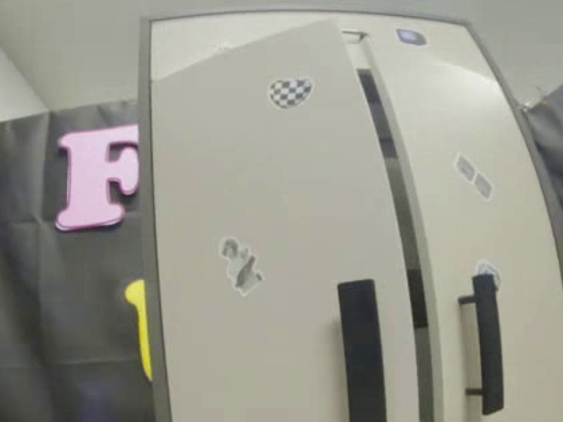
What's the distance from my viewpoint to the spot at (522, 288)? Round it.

48 cm

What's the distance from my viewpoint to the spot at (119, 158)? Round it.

119 cm

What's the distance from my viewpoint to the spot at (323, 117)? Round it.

49 cm

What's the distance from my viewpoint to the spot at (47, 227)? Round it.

103 cm

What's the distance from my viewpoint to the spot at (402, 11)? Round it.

64 cm

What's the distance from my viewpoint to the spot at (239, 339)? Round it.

42 cm

